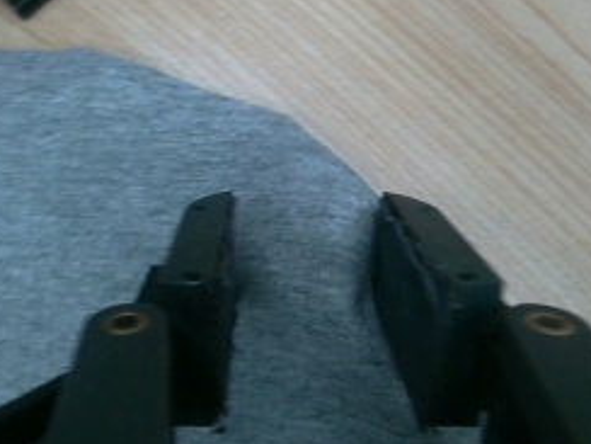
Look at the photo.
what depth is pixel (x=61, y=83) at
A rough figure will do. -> ~11 centimeters
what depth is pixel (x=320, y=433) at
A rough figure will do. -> ~9 centimeters
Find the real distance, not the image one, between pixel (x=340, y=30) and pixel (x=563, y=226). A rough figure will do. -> ~7 centimeters
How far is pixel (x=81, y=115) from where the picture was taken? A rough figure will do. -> ~11 centimeters
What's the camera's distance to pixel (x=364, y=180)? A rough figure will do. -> ~11 centimeters
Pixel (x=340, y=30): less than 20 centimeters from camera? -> yes
